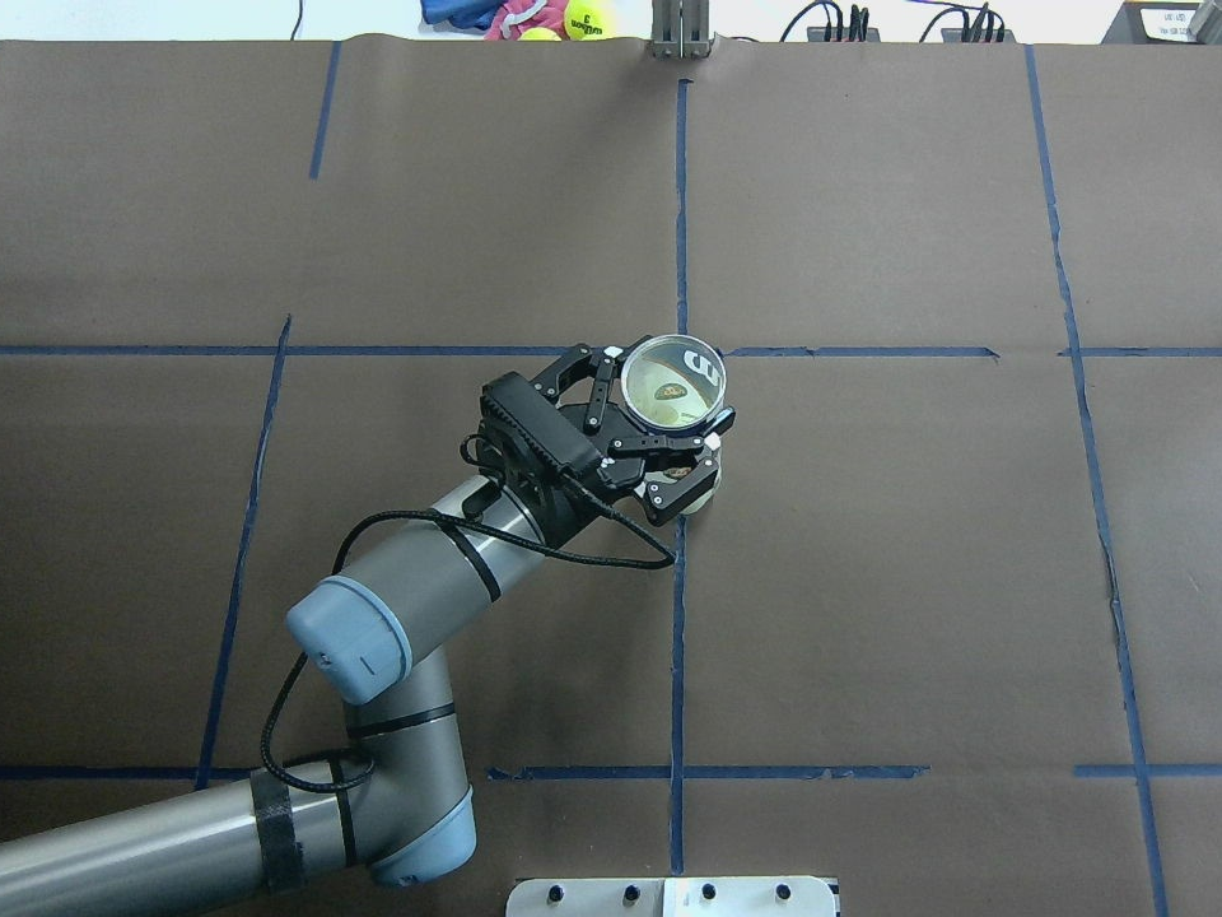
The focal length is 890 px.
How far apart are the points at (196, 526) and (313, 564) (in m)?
0.118
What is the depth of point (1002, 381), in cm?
89.1
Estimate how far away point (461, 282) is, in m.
0.926
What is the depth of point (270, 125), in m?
0.986
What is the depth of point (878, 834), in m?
0.739
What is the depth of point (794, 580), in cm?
81.8
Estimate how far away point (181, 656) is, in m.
0.788
